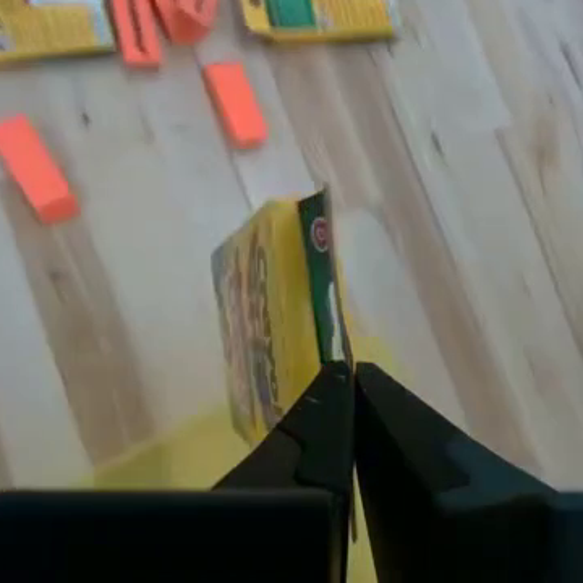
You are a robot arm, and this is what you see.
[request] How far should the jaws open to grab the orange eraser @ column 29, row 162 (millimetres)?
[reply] 22 millimetres
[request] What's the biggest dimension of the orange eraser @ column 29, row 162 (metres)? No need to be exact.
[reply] 0.06 metres
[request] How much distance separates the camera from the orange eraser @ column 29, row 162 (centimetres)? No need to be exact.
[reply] 28 centimetres
